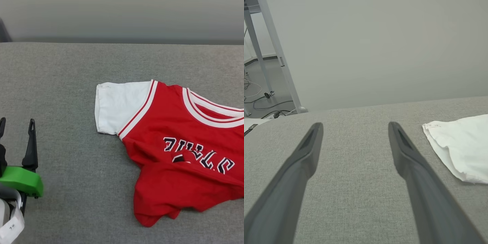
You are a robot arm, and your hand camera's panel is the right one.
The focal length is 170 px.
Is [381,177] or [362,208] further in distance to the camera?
[381,177]

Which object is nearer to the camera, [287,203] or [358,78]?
[287,203]

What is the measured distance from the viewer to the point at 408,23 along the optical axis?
50.3 centimetres

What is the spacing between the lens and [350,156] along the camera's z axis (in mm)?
271

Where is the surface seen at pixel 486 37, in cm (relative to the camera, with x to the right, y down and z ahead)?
(36.9, -25.9, 52.5)

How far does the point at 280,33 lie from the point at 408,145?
616 mm

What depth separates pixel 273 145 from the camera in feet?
1.051

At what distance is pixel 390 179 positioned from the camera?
23.2 cm

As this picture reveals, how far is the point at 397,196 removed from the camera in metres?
0.214

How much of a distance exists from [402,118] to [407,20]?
33.8cm

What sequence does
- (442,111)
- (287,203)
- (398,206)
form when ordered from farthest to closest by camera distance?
(442,111) → (398,206) → (287,203)

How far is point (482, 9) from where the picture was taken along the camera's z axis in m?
0.478

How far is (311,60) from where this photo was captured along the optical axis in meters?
0.573

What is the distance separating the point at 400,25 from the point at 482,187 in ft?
1.564

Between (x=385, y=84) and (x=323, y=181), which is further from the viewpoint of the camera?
(x=385, y=84)

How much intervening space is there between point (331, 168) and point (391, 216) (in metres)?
0.108

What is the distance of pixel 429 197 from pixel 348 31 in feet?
1.830

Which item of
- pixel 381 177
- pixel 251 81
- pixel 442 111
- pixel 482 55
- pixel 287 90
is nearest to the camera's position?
pixel 381 177

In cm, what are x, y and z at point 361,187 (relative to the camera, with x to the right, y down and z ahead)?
(-0.6, 8.8, 22.6)

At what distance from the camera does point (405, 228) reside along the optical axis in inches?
7.29

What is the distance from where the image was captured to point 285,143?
320mm

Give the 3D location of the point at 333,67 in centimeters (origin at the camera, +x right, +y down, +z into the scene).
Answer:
(-11.7, -20.0, 58.7)

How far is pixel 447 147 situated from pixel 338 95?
0.480 meters
